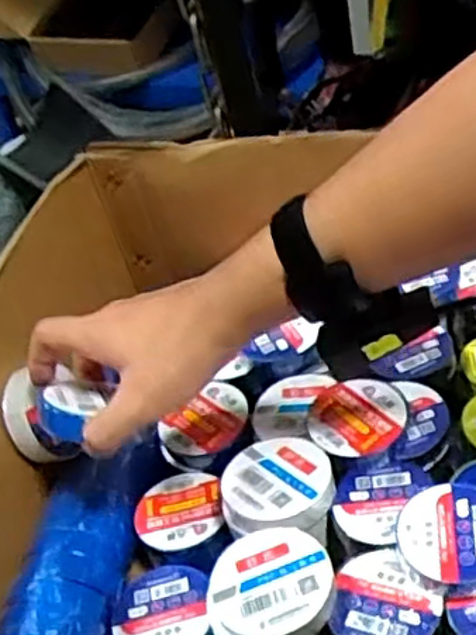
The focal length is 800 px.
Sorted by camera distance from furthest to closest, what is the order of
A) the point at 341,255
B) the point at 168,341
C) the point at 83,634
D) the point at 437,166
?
1. the point at 83,634
2. the point at 168,341
3. the point at 341,255
4. the point at 437,166

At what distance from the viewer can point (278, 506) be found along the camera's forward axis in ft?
1.56

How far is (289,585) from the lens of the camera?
1.422 ft

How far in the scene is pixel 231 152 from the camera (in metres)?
0.64

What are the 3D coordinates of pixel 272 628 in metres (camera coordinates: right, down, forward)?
(0.018, 0.168, 0.416)

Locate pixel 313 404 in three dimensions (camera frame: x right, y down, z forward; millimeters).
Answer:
(53, 61, 549)

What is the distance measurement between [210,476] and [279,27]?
123.8cm

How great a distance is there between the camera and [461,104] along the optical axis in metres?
0.34

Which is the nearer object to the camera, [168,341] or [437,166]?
[437,166]

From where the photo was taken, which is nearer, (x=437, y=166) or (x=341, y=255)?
(x=437, y=166)

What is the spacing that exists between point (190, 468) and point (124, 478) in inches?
1.86

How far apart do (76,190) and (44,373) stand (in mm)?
192

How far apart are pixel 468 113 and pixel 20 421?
1.123ft

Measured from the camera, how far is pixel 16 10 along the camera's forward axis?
158.3 centimetres

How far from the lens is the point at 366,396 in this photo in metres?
0.53

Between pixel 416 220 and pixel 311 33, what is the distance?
4.714 ft

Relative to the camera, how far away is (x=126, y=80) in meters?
1.64

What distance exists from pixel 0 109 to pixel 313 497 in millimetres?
1552

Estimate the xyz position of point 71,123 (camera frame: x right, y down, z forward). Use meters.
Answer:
(-0.331, -0.389, 1.777)

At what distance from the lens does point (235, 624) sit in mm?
422

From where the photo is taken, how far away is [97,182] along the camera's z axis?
654 millimetres

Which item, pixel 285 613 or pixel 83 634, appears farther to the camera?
pixel 83 634

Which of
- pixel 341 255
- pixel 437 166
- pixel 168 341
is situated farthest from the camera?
pixel 168 341
